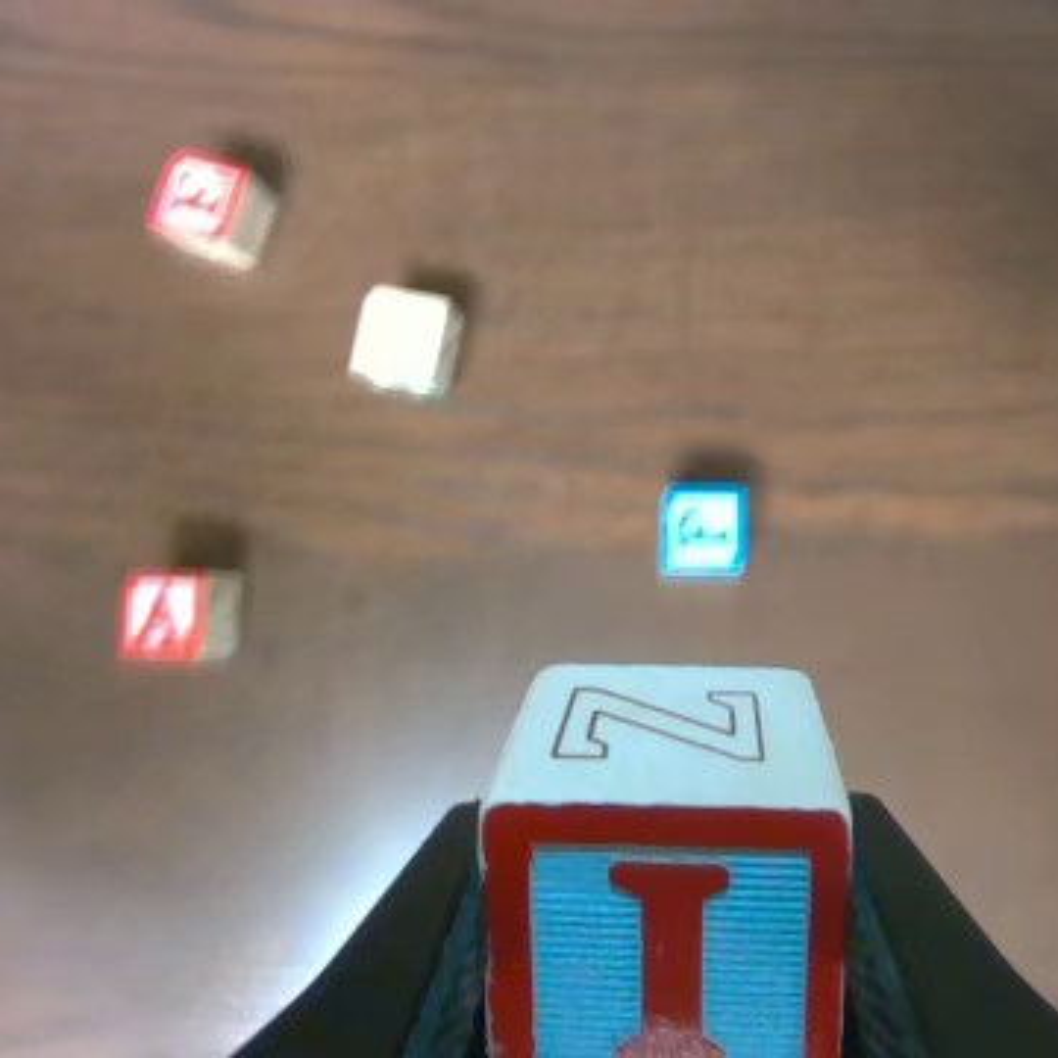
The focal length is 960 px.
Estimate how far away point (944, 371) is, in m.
0.376
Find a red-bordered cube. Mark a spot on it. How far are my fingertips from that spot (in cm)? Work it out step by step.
Where the fingertips would meet: at (644, 874), depth ~ 9.5 cm
Red-bordered cube: at (174, 601), depth ~ 34.7 cm
Ahead = object depth - fingertip depth = 34.7 - 9.5 = 25.2 cm
Right of the fingertips ~ -17.2 cm
Down from the fingertips ~ -0.7 cm
Total distance = sqrt(ahead**2 + right**2 + down**2) = sqrt(25.2**2 + (-17.2)**2 + (-0.7)**2) = 30.5 cm
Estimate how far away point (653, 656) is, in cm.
37.2
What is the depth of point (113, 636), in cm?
37.7
